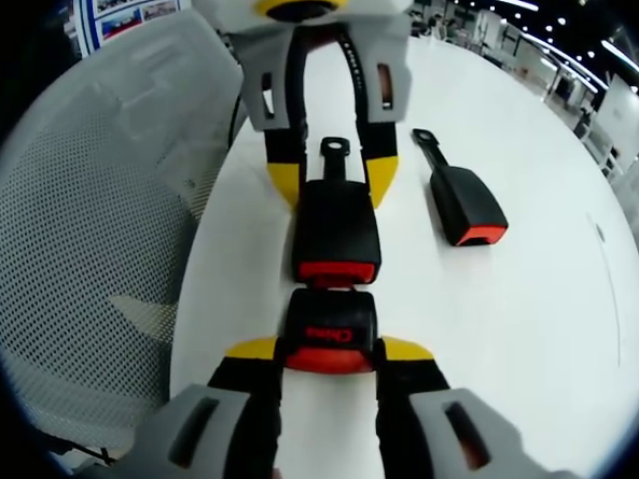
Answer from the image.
**Question:** does pixel (456,268) sit closer to the lens than pixel (390,94) does
(yes/no)
**Answer:** no

**Question:** Is the gap between the camera and pixel (403,214) smaller than 20 inches? (yes/no)
**Answer:** yes

**Question:** Of pixel (343,295) and pixel (432,153), which lies nearer to the camera?
**Answer:** pixel (343,295)

